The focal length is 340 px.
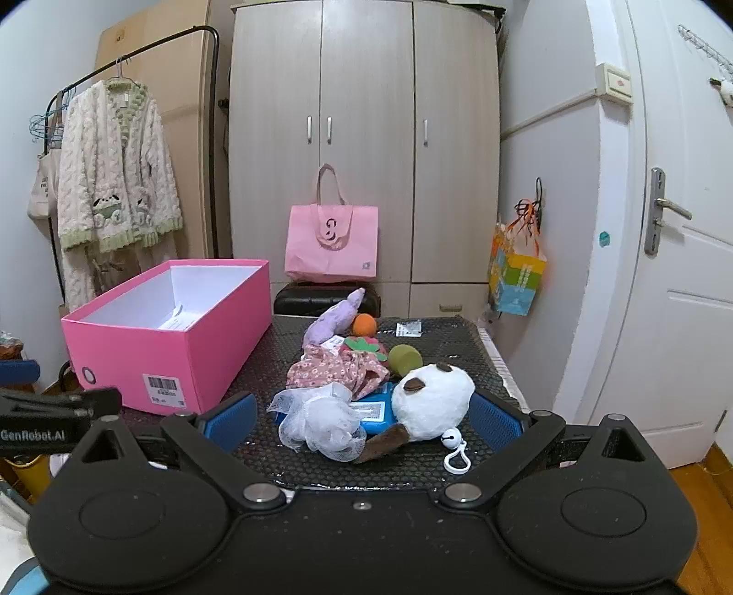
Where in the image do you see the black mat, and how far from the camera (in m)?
(458, 347), 0.510 m

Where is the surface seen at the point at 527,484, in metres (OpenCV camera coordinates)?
(0.032, 0.032, 0.055)

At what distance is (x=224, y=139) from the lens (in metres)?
1.35

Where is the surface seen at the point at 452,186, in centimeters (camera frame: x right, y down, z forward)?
(34.6, -50.3, 120.4)

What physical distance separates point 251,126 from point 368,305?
80.4cm

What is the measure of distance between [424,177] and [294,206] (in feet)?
1.62

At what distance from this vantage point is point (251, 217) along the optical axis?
47.91 inches

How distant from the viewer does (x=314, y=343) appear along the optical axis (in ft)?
1.55

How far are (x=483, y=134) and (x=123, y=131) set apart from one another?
4.449 ft

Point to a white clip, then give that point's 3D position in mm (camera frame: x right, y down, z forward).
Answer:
[455, 457], at (88, 131, 294)

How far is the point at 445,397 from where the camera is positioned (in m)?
0.30

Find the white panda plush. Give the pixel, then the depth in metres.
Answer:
(433, 403), 0.304 metres

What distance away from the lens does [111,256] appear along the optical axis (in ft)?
4.15

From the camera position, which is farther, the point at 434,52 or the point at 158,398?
the point at 434,52

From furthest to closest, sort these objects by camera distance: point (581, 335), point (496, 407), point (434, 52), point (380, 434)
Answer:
point (434, 52) → point (581, 335) → point (380, 434) → point (496, 407)

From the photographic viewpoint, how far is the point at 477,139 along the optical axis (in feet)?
3.73

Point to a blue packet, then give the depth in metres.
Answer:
(377, 414), 0.339 metres

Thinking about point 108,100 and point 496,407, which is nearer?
point 496,407

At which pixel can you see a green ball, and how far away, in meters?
(406, 359), 0.411 meters

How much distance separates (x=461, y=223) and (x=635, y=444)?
1302 mm

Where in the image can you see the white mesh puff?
[320,423]

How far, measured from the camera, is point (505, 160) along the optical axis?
1.19 meters

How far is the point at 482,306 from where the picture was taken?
4.585ft
